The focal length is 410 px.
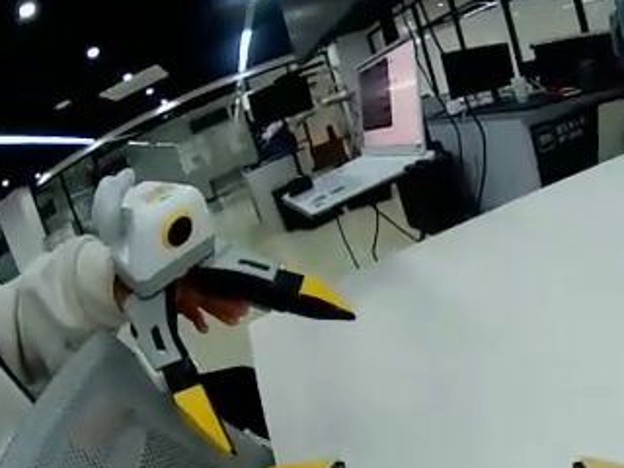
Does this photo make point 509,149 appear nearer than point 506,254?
No

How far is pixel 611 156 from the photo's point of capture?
1941 mm

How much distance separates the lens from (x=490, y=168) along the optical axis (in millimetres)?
2258

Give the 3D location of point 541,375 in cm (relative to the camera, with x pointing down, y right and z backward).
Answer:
(12.1, 18.8, -29.4)

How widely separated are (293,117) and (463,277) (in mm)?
3615

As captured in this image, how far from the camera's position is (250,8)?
147.64 inches

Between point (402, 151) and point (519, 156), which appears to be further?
point (519, 156)

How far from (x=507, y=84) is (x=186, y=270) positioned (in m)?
2.804

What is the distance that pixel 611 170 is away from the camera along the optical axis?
0.669 m

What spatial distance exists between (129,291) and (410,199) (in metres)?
2.609

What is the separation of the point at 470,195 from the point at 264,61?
13.903 feet

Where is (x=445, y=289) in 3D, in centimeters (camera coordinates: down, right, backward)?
(7.1, 16.9, -50.1)

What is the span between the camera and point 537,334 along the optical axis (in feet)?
1.129

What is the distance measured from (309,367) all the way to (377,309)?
12.3 cm

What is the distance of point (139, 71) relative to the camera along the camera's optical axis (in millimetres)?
4413

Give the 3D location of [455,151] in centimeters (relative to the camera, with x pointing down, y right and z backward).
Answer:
(-53.8, 88.2, -246.5)

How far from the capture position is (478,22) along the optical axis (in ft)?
13.151

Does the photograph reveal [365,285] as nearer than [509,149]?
Yes

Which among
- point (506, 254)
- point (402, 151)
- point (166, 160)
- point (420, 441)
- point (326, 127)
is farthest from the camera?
point (166, 160)

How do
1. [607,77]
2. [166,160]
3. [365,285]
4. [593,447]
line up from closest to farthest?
1. [593,447]
2. [365,285]
3. [607,77]
4. [166,160]

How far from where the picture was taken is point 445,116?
8.258 ft

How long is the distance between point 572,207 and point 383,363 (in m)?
0.428

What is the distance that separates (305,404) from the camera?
0.402 metres
